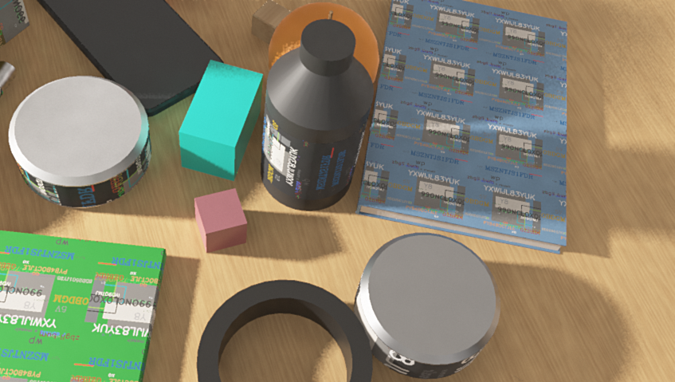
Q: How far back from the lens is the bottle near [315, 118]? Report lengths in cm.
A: 45.2
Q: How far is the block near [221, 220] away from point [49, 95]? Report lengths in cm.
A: 13.9
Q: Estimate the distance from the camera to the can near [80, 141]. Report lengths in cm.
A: 49.9
